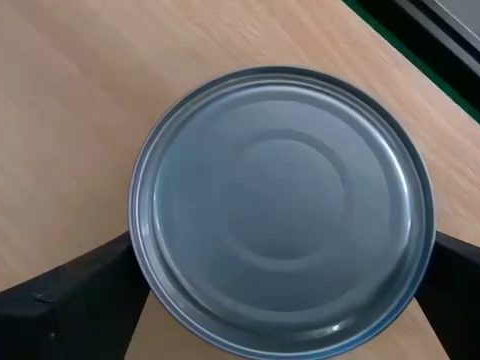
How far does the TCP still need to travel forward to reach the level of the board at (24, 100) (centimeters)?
3.9 cm
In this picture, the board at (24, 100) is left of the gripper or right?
left
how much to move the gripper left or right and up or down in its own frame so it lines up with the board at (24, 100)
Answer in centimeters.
10.2 cm left / 4.1 cm up
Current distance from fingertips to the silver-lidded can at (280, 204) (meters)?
0.023 m
